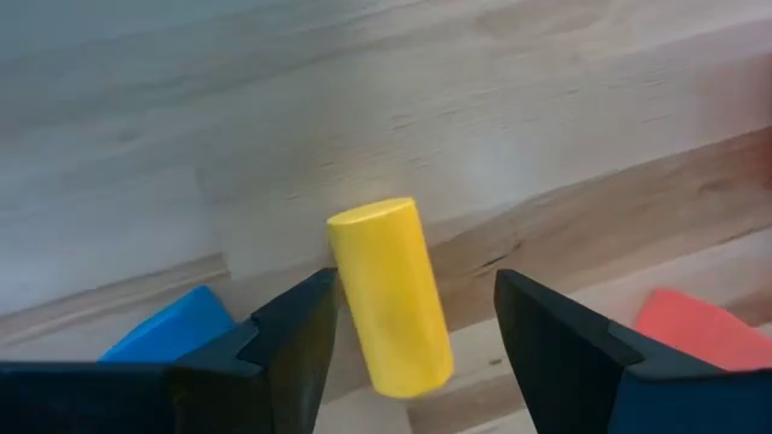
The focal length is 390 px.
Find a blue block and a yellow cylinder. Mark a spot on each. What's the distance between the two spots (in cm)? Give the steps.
Blue block: pixel (175, 328), depth ≈ 11.4 cm
Yellow cylinder: pixel (389, 295), depth ≈ 12.2 cm
Gap in the image plane ≈ 6.3 cm
Depth gap = 12.2 - 11.4 = 0.8 cm
Total distance = sqrt(gap in the image plane^2 + depth gap^2) = sqrt(6.3^2 + 0.8^2) = 6.4 cm
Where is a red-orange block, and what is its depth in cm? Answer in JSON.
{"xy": [700, 332], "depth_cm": 14.2}
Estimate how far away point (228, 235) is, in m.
0.139
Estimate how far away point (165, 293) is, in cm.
13.8
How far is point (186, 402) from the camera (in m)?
0.037
